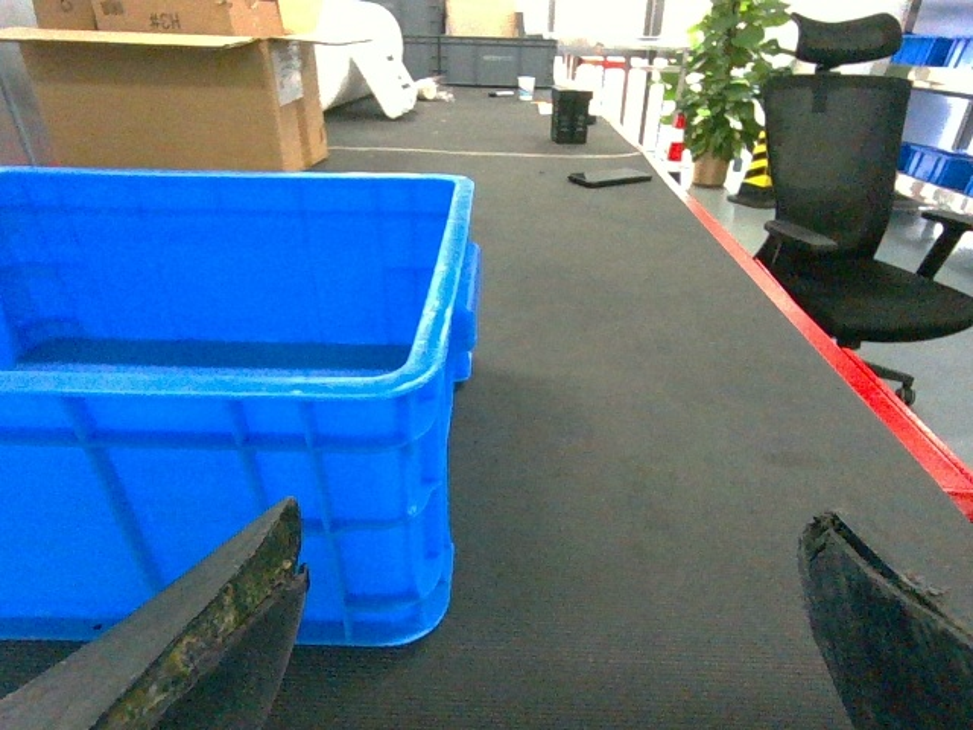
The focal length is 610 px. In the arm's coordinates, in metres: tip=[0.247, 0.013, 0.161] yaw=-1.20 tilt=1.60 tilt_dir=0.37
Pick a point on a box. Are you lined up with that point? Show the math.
Box: pixel (396, 563)
Going straight down, the gripper lands: below the image
Offset right in the image ≈ -0.060 m
Offset up in the image ≈ 0.139 m
Image right, in the arm's axes = (cos(yaw), sin(yaw)) = (cos(-1.20), sin(-1.20)) = (0.362, -0.932)
Image up, in the arm's axes = (-sin(yaw), cos(yaw)) = (0.932, 0.362)
Move = offset right × image right + offset up × image up = -0.060 × (0.362, -0.932) + 0.139 × (0.932, 0.362) = (0.108, 0.106) m
New position = tip + move = (0.247, 0.013) + (0.108, 0.106) = (0.355, 0.119) m
Distance to move = √(0.108² + 0.106²) = 0.151 m
Lined up (within 0.02 m)? 0.151 ≥ 0.02, so no
